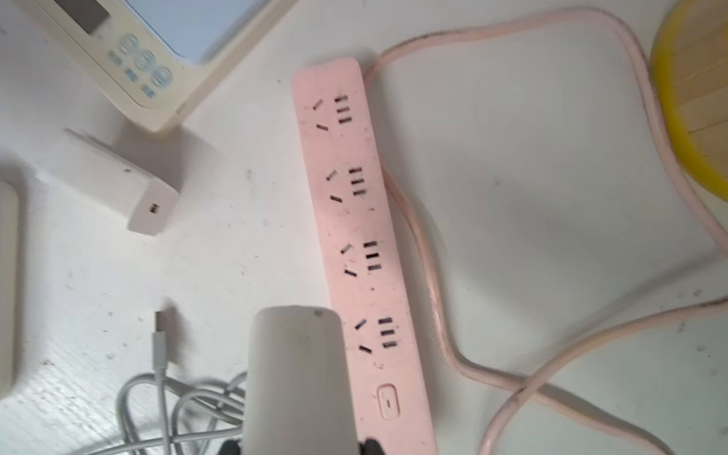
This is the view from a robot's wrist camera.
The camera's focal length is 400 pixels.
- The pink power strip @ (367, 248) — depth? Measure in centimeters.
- 23.5 centimeters
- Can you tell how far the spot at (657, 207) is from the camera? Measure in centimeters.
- 30.9 centimeters
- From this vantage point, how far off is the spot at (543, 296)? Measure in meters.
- 0.288 meters
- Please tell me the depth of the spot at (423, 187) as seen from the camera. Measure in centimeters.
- 27.8 centimeters
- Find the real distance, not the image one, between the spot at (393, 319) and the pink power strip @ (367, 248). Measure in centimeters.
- 4.0 centimeters
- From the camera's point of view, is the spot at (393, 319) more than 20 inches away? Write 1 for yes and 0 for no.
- 0
